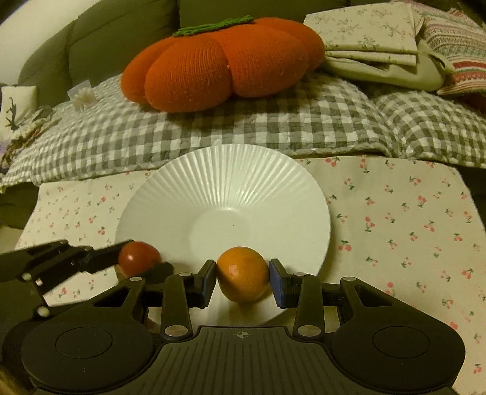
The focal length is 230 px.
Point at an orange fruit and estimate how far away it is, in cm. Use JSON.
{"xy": [242, 270], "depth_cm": 13.2}
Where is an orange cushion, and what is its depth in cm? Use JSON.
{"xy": [260, 58], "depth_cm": 24.2}
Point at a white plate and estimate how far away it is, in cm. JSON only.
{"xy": [215, 199], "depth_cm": 26.3}
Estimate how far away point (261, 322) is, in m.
0.144
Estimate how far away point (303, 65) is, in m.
0.259
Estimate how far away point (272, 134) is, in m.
0.292
